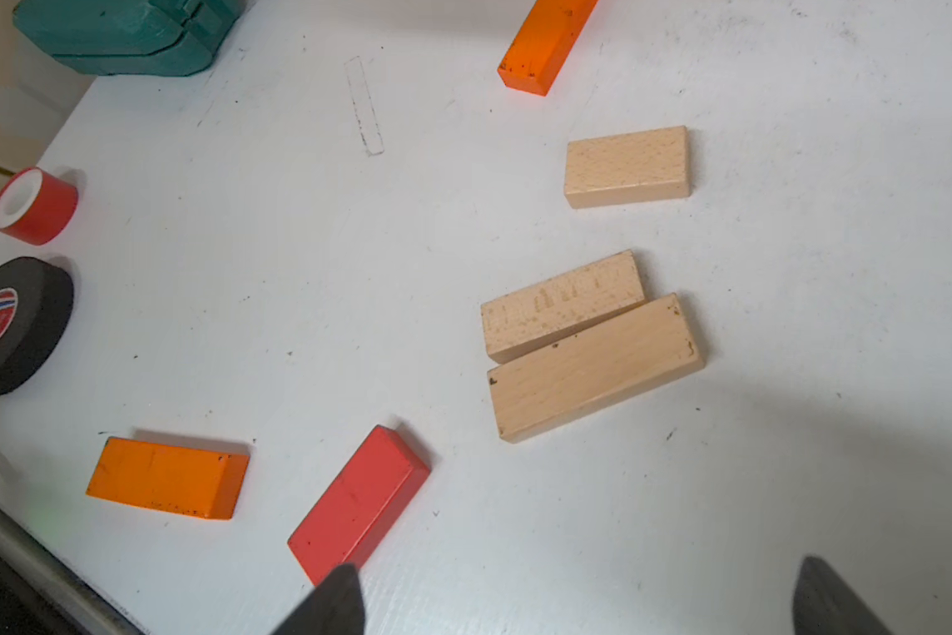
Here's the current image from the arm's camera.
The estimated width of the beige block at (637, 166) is 3.2 centimetres.
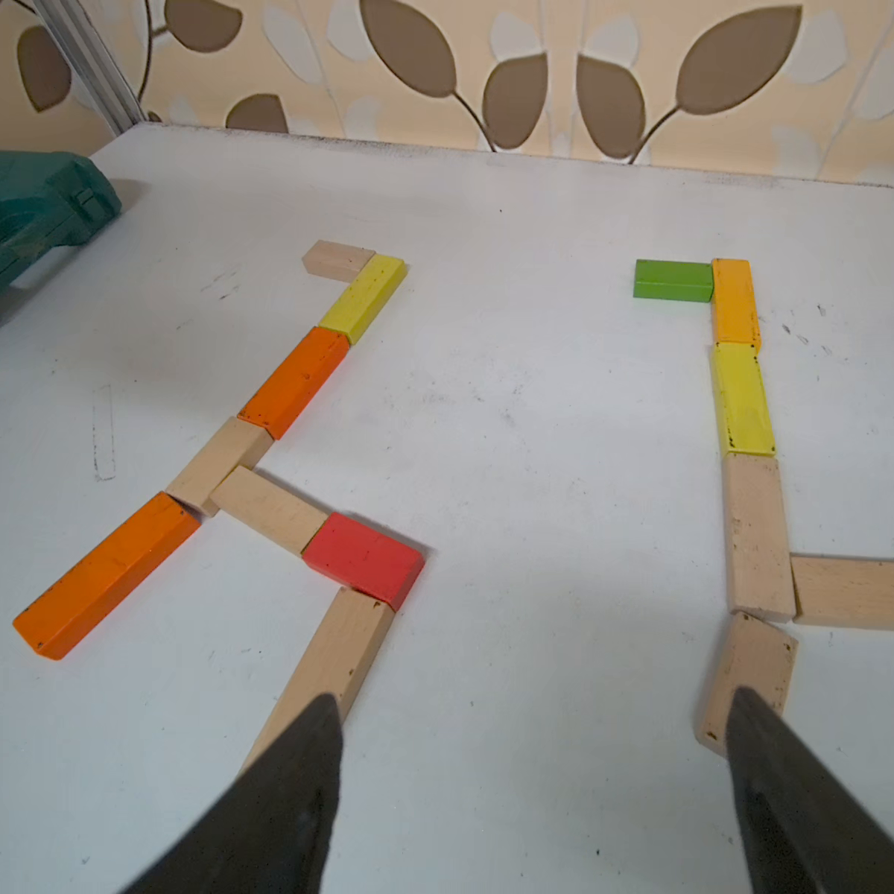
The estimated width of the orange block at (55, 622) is 3.4 centimetres.
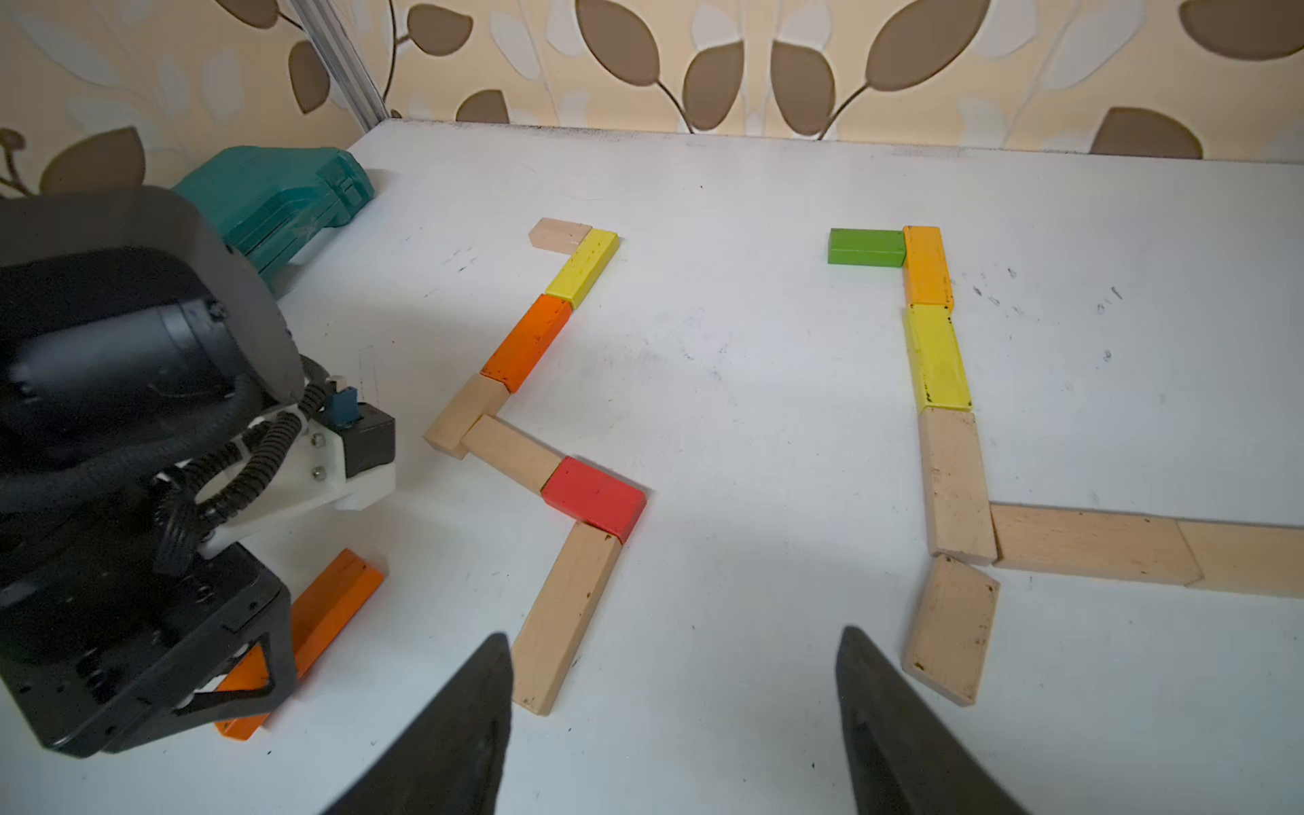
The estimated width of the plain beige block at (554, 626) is 3.2 centimetres.
